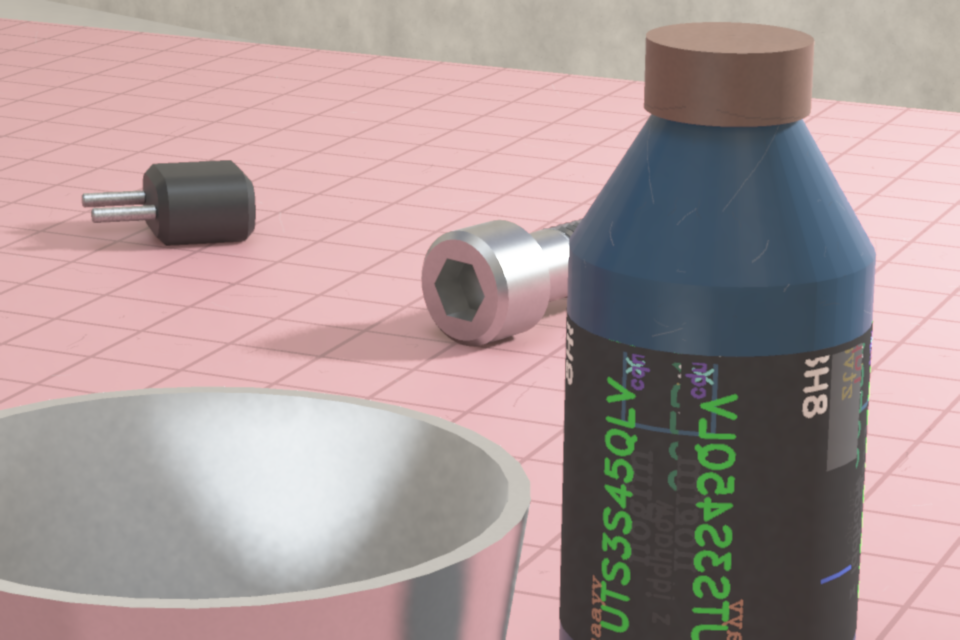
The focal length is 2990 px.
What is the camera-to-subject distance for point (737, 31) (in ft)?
1.765

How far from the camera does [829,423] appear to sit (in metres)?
0.530

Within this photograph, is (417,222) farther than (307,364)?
Yes

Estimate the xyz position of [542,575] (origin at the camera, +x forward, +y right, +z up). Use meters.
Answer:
(0.626, 0.013, -0.054)

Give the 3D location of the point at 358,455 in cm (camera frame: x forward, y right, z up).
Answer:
(44.0, -1.8, -2.0)

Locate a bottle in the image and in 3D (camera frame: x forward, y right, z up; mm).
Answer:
(717,361), at (520, 41, -7)

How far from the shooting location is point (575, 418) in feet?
1.778

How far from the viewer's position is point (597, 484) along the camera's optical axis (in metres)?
0.538

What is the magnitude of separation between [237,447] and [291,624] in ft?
0.274

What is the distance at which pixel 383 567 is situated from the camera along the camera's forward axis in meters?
0.439

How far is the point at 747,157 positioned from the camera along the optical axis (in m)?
0.523

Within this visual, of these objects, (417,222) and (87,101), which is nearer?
(417,222)

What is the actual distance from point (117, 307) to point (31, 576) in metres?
0.385

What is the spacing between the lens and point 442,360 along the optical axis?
77.4 cm

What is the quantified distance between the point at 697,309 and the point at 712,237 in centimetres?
1.3

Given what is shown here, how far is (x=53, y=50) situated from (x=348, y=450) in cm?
75.2

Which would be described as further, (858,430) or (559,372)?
(559,372)

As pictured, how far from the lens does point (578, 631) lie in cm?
55.0
